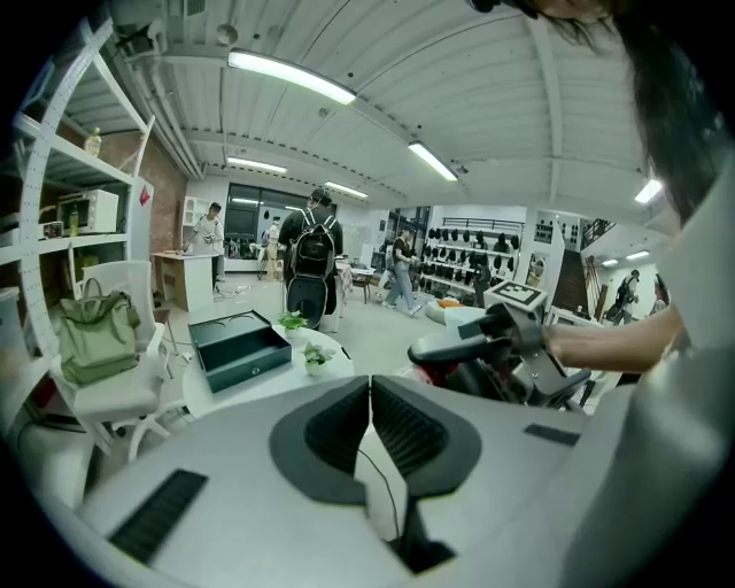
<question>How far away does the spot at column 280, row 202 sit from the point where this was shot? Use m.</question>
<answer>4.097 meters</answer>
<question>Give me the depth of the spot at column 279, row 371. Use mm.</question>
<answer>417 millimeters</answer>
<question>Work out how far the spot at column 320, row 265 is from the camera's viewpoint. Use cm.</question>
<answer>131.6 centimeters</answer>
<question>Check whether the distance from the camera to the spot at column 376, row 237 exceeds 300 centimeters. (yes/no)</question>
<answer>Yes</answer>
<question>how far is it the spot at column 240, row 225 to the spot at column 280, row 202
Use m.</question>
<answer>1.222 meters</answer>
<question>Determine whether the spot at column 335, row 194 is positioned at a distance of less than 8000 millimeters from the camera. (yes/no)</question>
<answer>Yes</answer>
